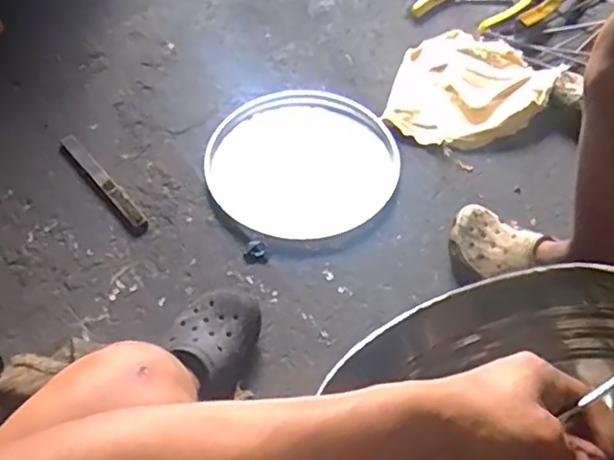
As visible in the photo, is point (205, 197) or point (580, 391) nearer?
point (580, 391)

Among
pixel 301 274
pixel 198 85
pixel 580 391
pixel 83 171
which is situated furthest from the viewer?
pixel 198 85

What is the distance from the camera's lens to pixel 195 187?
3.225ft

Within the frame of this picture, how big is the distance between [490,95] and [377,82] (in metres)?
0.200

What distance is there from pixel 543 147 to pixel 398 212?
0.280 m

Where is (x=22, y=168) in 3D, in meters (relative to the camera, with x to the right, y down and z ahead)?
(-0.463, -0.099, 1.002)

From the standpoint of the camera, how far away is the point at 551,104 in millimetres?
1034

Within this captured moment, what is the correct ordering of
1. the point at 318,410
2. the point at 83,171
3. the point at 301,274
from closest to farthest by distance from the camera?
the point at 318,410, the point at 301,274, the point at 83,171

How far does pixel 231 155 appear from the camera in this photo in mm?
1000

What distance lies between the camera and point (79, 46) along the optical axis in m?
1.158

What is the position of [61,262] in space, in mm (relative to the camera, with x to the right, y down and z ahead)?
(-362, 47, 910)

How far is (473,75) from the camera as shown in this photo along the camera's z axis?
1.092 m

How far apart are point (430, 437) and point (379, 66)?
91.7 centimetres

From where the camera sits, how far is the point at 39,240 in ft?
3.026

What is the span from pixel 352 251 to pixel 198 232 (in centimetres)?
23.5

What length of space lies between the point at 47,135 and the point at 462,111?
2.329ft

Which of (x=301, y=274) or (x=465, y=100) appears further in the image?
(x=465, y=100)

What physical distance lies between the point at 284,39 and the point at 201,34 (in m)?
0.160

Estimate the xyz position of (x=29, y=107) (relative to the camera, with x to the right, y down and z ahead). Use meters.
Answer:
(-0.484, -0.214, 1.073)

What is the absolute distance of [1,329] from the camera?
0.835 meters

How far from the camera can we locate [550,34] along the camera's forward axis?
1131 mm

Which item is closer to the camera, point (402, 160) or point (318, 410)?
point (318, 410)

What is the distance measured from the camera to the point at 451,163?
101.6 cm
